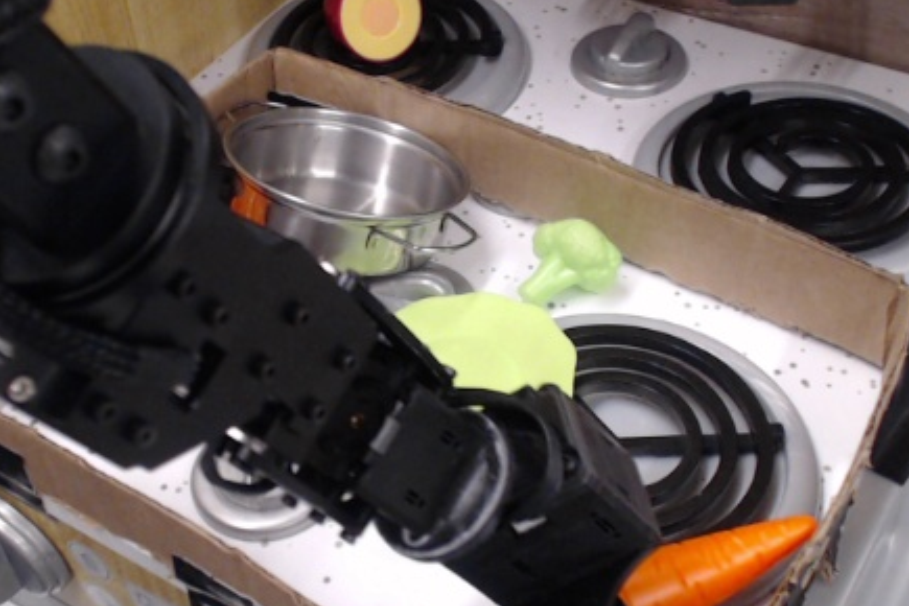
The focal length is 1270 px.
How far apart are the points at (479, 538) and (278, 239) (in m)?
0.10
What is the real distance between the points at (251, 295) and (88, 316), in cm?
3.9
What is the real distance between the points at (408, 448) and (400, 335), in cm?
2.7
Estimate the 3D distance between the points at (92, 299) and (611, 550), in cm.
17.0
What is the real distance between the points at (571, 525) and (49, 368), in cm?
14.9
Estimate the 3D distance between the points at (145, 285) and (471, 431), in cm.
12.0
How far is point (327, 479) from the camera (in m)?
0.29
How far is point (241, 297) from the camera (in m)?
0.22
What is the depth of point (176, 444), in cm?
22.8
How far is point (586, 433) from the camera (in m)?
0.31
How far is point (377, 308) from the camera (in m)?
0.27
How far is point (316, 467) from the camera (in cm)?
28.3
